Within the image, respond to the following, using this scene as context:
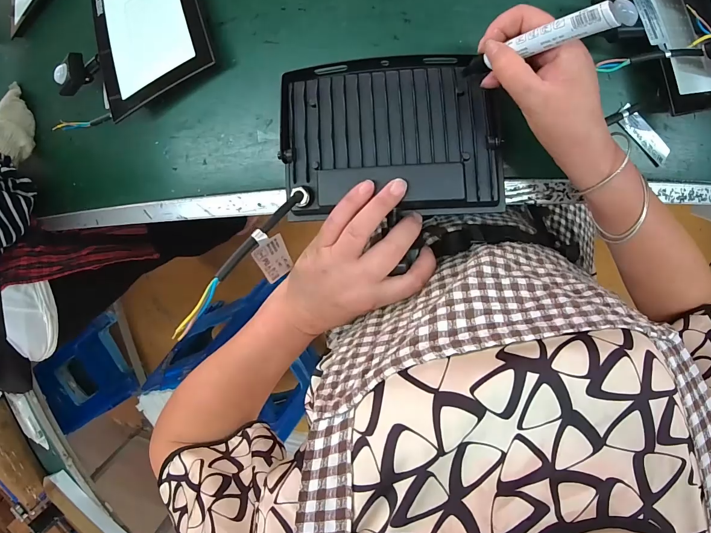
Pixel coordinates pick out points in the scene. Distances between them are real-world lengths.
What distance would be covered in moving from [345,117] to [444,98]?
8.2 centimetres

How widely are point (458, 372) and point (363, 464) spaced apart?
0.214ft

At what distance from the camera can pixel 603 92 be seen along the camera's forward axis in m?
0.26

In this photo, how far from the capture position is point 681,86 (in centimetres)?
20.5

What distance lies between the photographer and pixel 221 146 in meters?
0.34

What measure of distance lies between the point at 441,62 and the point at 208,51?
8.42 inches

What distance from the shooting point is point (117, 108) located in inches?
11.82

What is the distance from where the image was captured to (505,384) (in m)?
0.16

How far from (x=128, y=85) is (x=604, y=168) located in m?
0.43

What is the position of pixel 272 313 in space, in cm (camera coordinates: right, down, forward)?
(-7.2, 4.1, 31.7)

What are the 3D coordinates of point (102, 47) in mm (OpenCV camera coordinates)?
(-282, -235, 281)

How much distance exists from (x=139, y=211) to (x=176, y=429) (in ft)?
0.79

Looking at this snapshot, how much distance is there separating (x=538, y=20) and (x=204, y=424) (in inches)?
15.99

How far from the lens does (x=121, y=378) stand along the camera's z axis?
141.9 cm

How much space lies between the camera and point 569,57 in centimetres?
16.8

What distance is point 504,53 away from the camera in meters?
0.18

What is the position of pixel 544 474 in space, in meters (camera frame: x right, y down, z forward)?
(0.089, 0.102, 0.140)

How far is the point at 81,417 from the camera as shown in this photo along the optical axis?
1183mm
